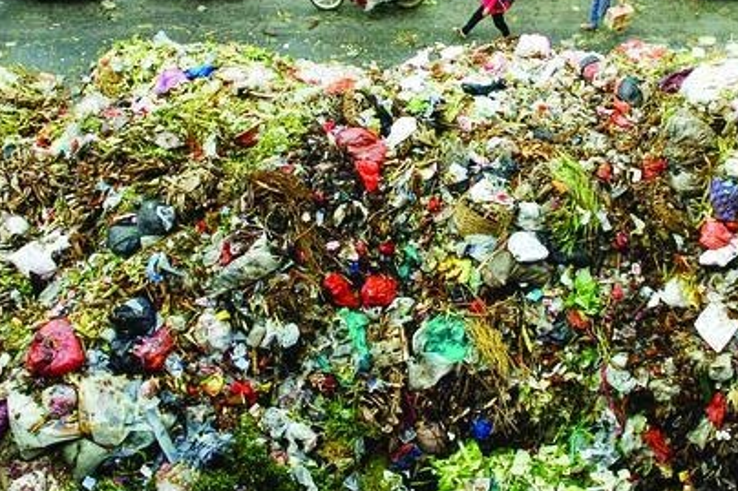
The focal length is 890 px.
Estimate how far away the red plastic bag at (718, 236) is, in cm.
734.4
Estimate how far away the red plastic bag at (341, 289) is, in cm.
712.1
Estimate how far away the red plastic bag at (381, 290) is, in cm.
716.4
